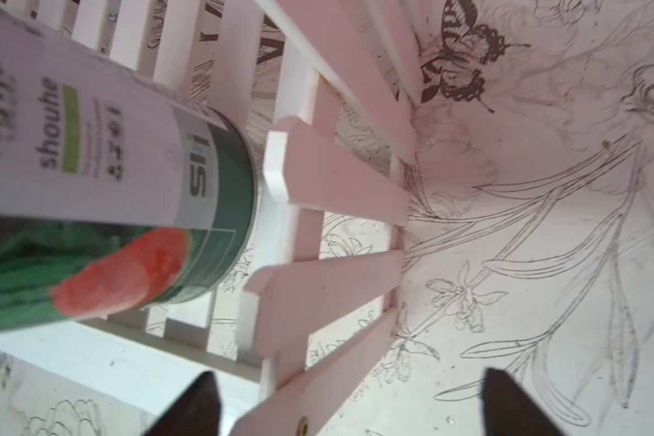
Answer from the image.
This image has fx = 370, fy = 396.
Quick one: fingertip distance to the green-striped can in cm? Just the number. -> 8.2
